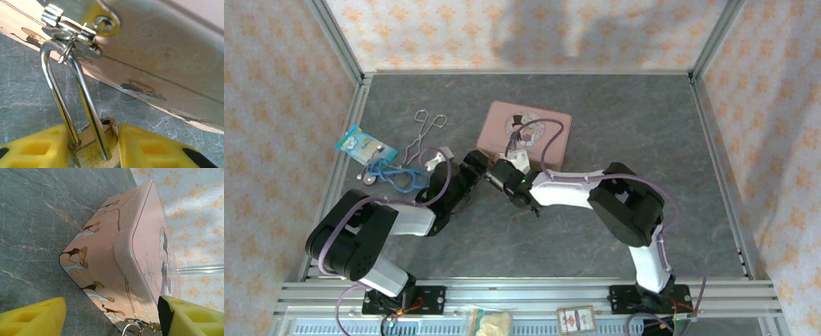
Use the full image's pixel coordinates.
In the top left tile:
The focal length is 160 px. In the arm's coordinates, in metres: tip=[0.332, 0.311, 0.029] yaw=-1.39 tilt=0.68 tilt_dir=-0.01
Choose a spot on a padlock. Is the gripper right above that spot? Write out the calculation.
Padlock: at (95, 136)
Where the gripper would land: (95, 131)
Gap right in the picture ≈ -0.003 m
Gap up in the picture ≈ 0.001 m
Picture right, in the arm's axes = (cos(yaw), sin(yaw)) = (cos(-1.39), sin(-1.39)) = (0.180, -0.984)
Picture up, in the arm's axes = (-sin(yaw), cos(yaw)) = (0.984, 0.180)
Move = gap right * picture right + gap up * picture up = -0.003 * (0.180, -0.984) + 0.001 * (0.984, 0.180) = (0.000, 0.003) m
Target = tip + move = (0.332, 0.311) + (0.000, 0.003) = (0.332, 0.314) m
Distance to move = sqrt(0.000^2 + 0.003^2) = 0.003 m
Lined up (within 0.02 m)? 0.003 < 0.02, so yes
